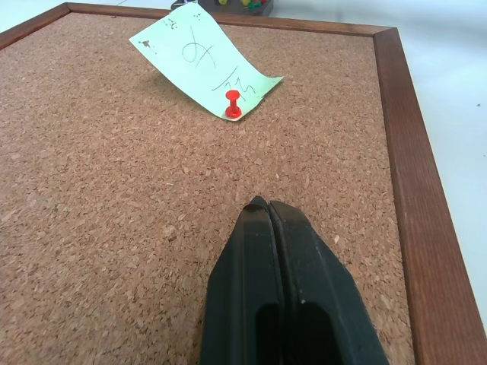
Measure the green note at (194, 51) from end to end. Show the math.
True size: about 7.2 cm
Edges: (159, 21), (256, 105)
Size in pixels = sqrt((256 - 159)^2 + (105 - 21)^2) = 128 px
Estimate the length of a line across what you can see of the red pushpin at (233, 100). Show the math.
True size: about 1.4 cm
Edges: (233, 90), (233, 118)
Size in pixels = 118 - 90 = 28 px
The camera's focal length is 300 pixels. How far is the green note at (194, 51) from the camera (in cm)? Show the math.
Distance from the camera = focal length * true size / size in pixels = 300 * 7.2 / 128 = 16.9 cm
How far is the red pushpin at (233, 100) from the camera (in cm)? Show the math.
Distance from the camera = focal length * true size / size in pixels = 300 * 1.4 / 28 = 15.0 cm
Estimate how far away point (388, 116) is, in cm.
15.3
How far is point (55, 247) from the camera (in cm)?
10.1
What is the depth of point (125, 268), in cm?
9.6
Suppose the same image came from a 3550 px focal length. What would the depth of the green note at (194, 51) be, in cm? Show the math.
Distance from the camera = focal length * true size / size in pixels = 3550 * 7.2 / 128 = 199.7 cm
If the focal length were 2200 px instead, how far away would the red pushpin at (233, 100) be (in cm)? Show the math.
Distance from the camera = focal length * true size / size in pixels = 2200 * 1.4 / 28 = 110.0 cm
